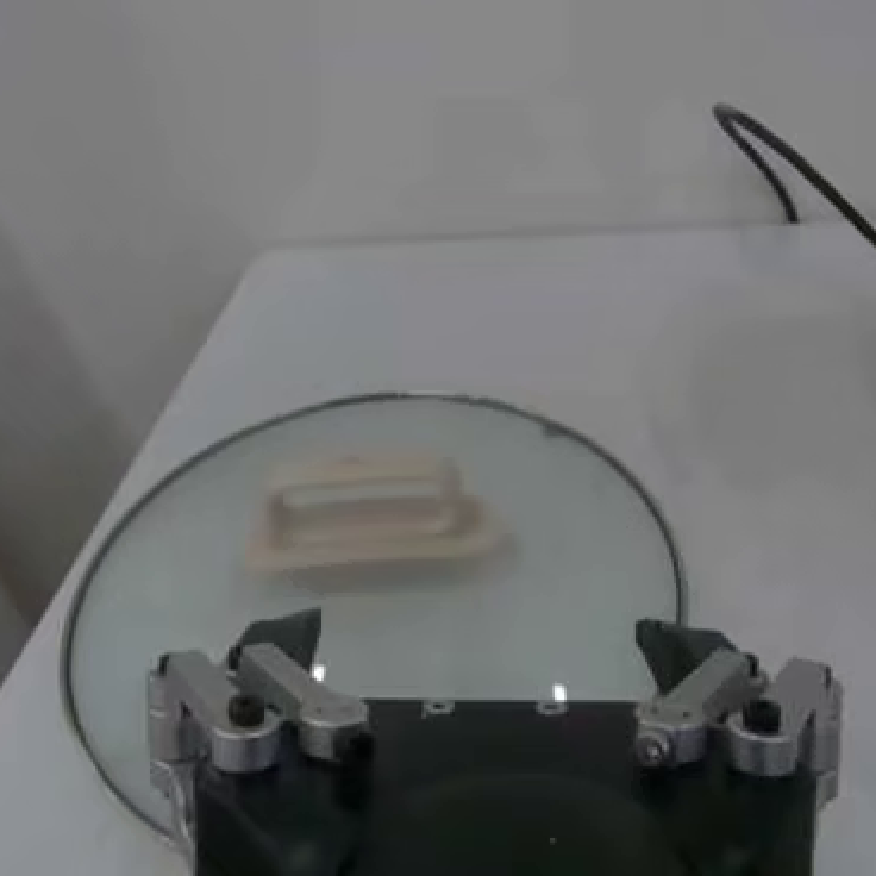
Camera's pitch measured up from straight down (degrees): 52
